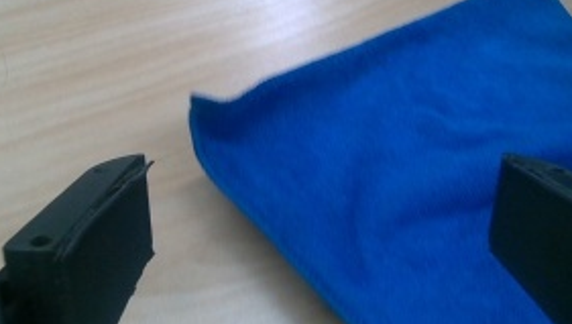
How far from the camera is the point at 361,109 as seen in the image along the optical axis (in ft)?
0.820

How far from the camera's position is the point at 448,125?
25.0 cm

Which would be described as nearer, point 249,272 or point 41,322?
point 41,322

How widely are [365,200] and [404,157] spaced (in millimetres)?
36

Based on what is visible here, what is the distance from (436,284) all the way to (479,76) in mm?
149

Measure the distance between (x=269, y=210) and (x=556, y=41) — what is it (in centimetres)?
24.7

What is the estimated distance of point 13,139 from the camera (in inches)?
8.68

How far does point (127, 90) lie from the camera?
24.9 cm

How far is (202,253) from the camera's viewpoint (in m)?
0.197

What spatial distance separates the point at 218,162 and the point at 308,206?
0.047m

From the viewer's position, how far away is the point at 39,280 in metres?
0.063

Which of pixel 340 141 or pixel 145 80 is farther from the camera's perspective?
pixel 145 80

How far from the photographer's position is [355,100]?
252 millimetres

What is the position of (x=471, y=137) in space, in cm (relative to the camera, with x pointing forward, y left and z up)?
(24.7, -10.2, 1.4)

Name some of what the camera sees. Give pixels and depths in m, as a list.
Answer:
- cloth (454, 153): 0.240 m

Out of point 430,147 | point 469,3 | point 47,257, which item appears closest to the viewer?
point 47,257

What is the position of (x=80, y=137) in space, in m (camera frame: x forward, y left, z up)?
(0.226, 0.107, 0.013)

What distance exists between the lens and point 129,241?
0.083 m
